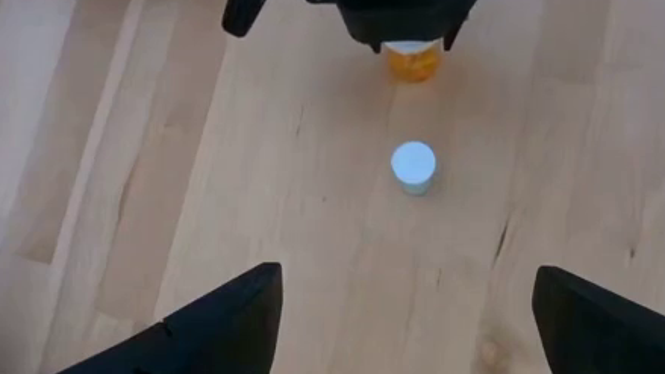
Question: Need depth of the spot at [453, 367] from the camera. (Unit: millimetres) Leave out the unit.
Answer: 331

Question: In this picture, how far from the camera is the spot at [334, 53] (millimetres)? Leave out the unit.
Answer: 384

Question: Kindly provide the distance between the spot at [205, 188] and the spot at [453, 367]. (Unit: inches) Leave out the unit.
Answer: 9

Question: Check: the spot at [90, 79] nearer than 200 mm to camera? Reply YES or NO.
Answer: NO

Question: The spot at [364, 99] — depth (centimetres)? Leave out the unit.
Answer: 37

